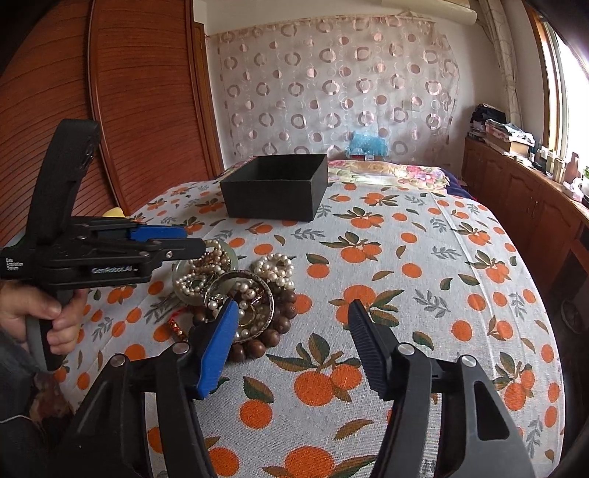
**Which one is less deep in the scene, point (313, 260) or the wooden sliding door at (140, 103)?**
Point (313, 260) is the nearer one.

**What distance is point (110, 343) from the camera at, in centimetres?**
I'd estimate 15.5 cm.

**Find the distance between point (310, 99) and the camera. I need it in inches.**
Looks like 68.3 in.

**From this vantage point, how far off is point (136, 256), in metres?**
Its depth is about 0.113 m.

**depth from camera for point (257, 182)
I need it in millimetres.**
Maybe 273 mm.

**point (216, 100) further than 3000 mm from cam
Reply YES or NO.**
NO

